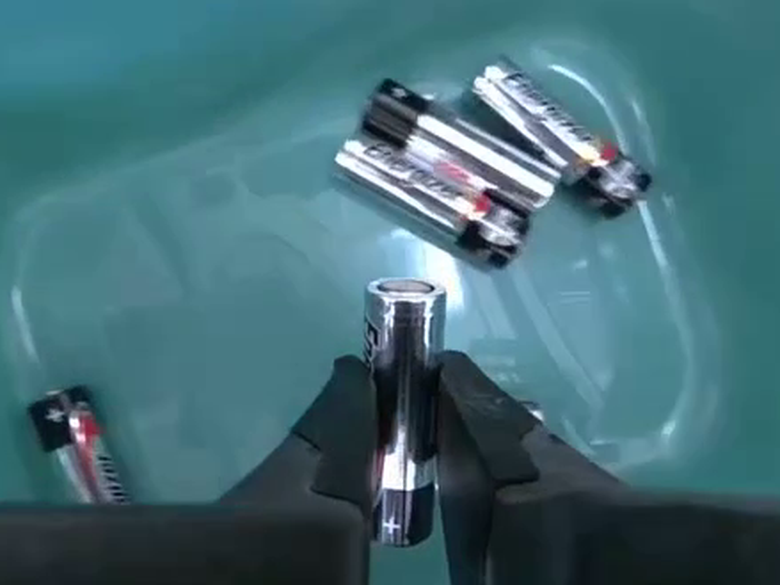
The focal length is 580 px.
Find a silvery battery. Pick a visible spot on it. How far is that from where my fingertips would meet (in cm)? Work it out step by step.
Where the fingertips would meet: at (385, 389), depth ~ 10.9 cm
Silvery battery: at (601, 171), depth ~ 14.0 cm
Ahead = object depth - fingertip depth = 14.0 - 10.9 = 3.1 cm
Right of the fingertips ~ 5.6 cm
Down from the fingertips ~ -4.8 cm
Total distance = sqrt(ahead**2 + right**2 + down**2) = sqrt(3.1**2 + 5.6**2 + (-4.8)**2) = 8.0 cm
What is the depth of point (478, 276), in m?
0.149
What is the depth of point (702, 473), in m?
0.139
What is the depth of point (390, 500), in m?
0.097
